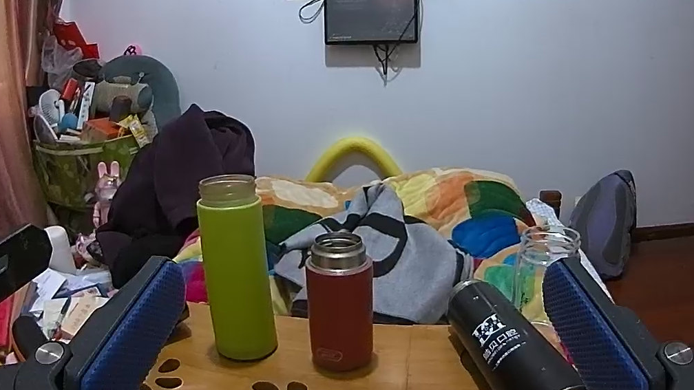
What would you say the width of the short red flask is? Report lengths in m.
0.059 m
At which pixel can you see the black flask, and how far away, in m?
[519, 362], 0.280 m
Point to a tall green bottle.
[237, 268]
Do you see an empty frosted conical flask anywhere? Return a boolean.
False
